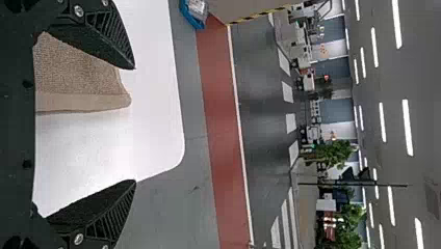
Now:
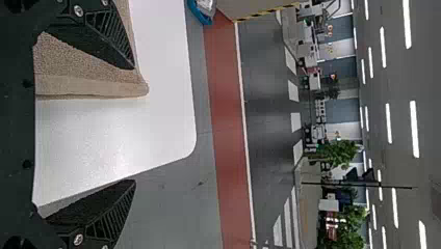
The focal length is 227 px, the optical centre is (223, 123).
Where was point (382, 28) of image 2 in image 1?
[373, 29]
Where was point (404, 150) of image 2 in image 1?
[398, 149]
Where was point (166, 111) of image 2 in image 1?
[153, 120]
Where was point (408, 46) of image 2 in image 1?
[398, 46]
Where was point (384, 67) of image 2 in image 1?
[376, 68]
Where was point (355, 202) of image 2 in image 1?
[351, 201]
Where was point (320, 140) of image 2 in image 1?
[316, 140]
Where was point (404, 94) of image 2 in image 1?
[397, 94]
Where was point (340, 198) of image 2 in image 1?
[337, 198]
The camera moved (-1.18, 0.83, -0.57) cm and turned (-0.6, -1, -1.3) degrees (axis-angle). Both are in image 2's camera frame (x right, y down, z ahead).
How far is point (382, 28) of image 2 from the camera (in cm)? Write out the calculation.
Match in image 1: (373, 29)
Lens distortion: small
With the camera's turn undone = (373, 29) rotated by (0.6, 1, 1.3) degrees = (382, 29)
Shift in y = 29 - 28 = 1 px, too small to triangulate
Estimated depth ≈ 709.5 cm
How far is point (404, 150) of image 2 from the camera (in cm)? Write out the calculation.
Match in image 1: (398, 149)
Lens distortion: small
With the camera's turn undone = (398, 149) rotated by (0.6, 1, 1.3) degrees = (404, 151)
Shift in y = 151 - 150 = 1 px, too small to triangulate
Estimated depth ≈ 585.0 cm
